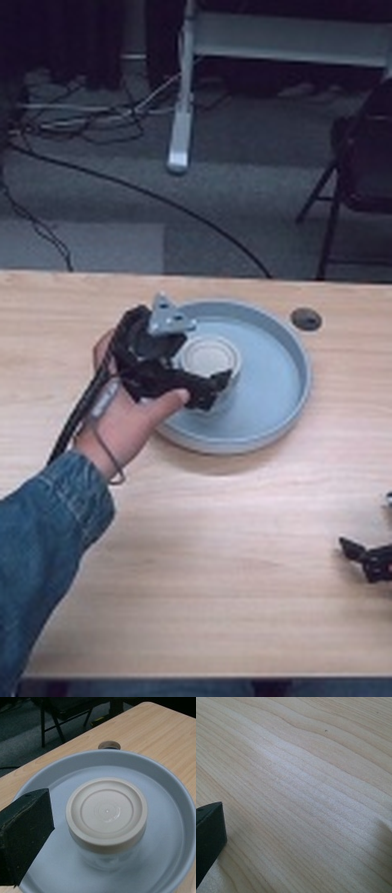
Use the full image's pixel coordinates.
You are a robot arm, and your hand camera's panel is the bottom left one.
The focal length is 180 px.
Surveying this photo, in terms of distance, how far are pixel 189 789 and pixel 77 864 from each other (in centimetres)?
22.4

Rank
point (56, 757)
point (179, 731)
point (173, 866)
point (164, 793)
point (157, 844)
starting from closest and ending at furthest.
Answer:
point (173, 866)
point (157, 844)
point (164, 793)
point (56, 757)
point (179, 731)

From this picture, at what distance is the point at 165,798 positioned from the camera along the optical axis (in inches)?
10.68

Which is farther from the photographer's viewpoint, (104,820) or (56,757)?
(56,757)

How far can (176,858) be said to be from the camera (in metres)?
0.208

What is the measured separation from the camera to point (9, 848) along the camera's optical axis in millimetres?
67

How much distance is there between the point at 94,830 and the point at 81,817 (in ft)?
0.061

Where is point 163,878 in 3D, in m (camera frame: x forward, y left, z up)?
(0.194, -0.075, -0.096)

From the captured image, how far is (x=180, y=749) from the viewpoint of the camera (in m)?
0.372

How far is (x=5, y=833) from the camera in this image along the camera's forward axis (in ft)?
0.215

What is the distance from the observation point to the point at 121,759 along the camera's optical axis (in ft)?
1.019

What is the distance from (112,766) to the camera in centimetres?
32.2

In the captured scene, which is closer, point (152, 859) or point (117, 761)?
point (152, 859)

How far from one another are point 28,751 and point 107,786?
143.0 cm

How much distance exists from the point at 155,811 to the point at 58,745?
53.08 inches

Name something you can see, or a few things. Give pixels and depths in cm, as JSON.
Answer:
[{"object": "tray", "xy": [182, 820], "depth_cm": 23.9}, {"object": "jar", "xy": [107, 820], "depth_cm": 16.6}]

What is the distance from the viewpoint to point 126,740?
0.406 metres

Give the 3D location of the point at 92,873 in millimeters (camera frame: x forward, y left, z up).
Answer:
(219, 6, -97)
